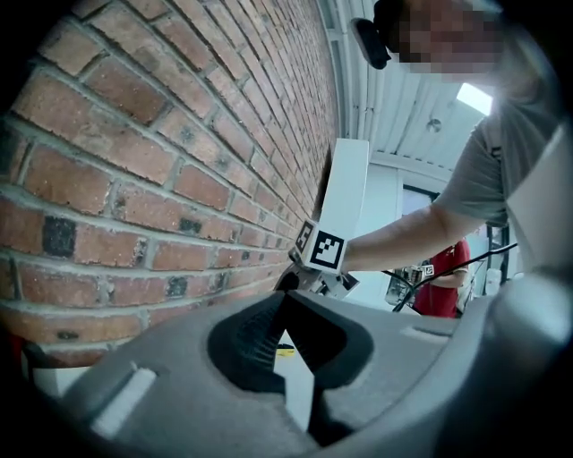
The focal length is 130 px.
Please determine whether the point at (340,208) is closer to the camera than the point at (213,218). no
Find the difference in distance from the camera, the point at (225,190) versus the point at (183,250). 5.4 cm
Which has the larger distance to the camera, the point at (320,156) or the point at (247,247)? the point at (320,156)
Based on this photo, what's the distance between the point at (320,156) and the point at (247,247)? 78.7 cm
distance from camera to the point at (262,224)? 39.3 cm
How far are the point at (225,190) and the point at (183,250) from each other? 13.3 cm
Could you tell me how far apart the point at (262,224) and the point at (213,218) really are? 17.4 cm
